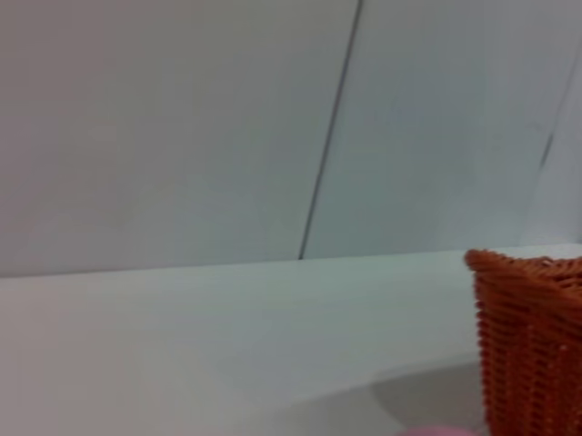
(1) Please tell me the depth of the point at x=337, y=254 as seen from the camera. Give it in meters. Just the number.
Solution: 0.637
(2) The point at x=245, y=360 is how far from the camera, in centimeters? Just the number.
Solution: 42.1
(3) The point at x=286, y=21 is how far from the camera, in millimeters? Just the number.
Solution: 495
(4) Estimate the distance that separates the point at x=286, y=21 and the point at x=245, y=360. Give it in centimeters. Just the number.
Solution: 29.5
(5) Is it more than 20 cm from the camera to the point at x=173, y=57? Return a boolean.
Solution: True
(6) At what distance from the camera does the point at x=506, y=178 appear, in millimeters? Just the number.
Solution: 742
